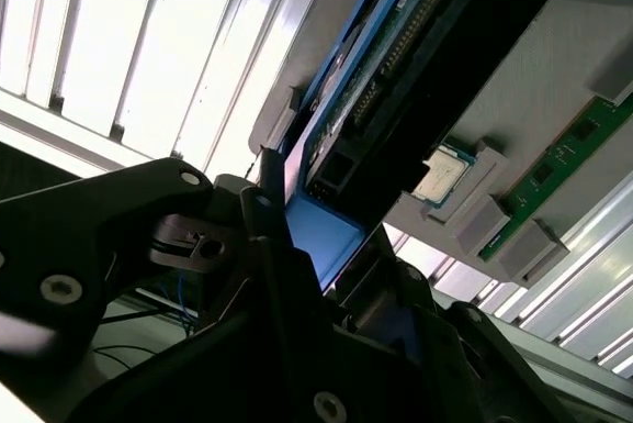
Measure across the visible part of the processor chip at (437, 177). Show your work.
True span ~ 3.0 cm
Edges: (421, 199), (452, 157)
Span in pixels = sqrt((452 - 421)**2 + (199 - 157)**2) = 52 px
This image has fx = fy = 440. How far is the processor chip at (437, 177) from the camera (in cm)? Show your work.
Distance from the camera = focal length * true span / span in pixels = 440 * 3.0 / 52 = 25.4 cm
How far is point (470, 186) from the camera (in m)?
0.254
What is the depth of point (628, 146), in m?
0.244
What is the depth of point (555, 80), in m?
0.227
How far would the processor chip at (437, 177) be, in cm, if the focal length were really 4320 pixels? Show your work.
Distance from the camera = focal length * true span / span in pixels = 4320 * 3.0 / 52 = 249.2 cm
